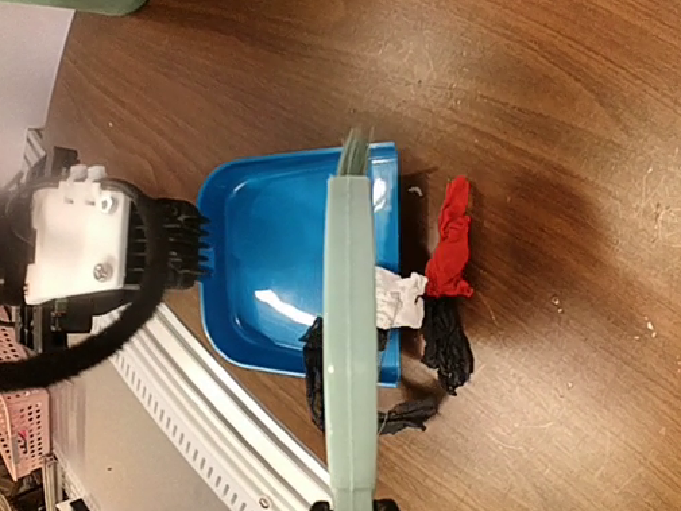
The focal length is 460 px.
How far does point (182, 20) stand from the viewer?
34.3 cm

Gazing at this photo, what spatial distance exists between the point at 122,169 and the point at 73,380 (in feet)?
1.052

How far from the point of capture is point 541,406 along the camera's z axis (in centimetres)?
21.3

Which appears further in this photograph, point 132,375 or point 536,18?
point 132,375

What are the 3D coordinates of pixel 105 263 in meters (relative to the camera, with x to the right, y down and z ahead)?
(-0.087, 0.002, 0.155)

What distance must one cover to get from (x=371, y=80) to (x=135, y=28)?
287 millimetres

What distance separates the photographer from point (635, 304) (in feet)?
0.600

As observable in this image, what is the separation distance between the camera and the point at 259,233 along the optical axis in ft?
0.857

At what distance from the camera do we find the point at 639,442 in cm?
18.3

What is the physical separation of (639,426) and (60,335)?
287 millimetres

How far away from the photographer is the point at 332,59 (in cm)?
26.4

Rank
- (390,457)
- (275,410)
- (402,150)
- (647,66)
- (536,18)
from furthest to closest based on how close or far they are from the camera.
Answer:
(275,410)
(390,457)
(402,150)
(536,18)
(647,66)

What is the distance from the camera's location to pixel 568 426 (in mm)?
205

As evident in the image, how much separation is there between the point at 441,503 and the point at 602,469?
0.102m

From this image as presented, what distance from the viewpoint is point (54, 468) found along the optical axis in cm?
65.6

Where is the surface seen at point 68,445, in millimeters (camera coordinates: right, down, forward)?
(-437, 298, 597)

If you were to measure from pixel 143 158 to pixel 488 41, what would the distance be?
310 millimetres

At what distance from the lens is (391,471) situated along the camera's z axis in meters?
0.268

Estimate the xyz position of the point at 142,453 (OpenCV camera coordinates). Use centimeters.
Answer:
(-22.1, 21.7, 44.2)

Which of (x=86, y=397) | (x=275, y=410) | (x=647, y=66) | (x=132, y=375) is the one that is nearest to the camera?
(x=647, y=66)

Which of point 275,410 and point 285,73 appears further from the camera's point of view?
point 275,410

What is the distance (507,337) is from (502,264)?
0.038 meters
